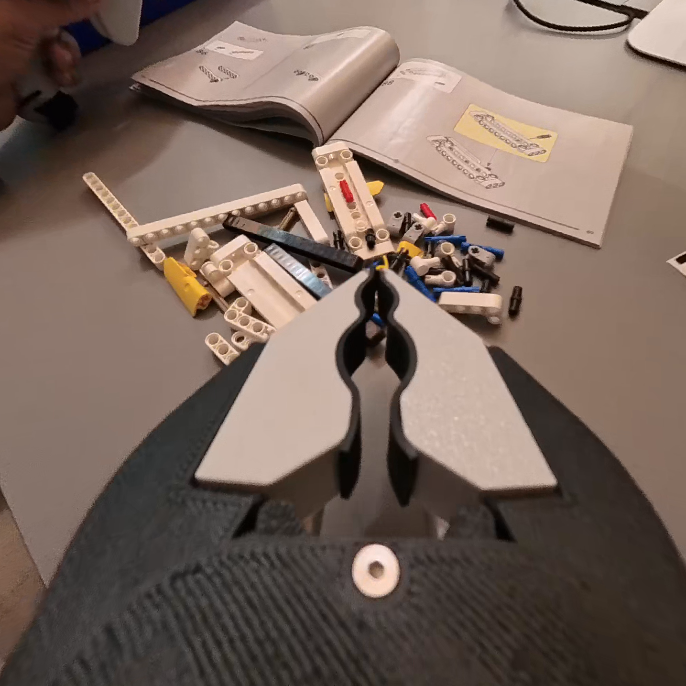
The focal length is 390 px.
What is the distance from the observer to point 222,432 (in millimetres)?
77

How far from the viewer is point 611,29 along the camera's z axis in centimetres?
30.9

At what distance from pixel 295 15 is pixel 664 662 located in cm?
49.8

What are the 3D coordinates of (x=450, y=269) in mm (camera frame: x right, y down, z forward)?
(60, -41, 202)

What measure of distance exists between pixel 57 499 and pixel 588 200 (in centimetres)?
30.9

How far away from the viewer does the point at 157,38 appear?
36.1 cm

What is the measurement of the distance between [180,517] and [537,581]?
52mm

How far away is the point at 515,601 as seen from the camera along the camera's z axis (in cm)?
4.9

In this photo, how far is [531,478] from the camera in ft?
0.213

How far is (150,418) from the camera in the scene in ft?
0.612

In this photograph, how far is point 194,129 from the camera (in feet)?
0.942

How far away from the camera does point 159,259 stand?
0.224 meters

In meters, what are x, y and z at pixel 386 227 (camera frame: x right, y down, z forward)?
(0.026, -0.068, 0.217)

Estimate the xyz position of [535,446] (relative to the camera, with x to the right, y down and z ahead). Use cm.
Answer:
(3.6, 1.8, 7.0)

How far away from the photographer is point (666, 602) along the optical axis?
50 mm

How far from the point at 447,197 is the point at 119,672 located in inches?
9.55

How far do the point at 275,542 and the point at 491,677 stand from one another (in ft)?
0.096

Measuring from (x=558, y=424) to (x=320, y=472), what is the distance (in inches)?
1.81
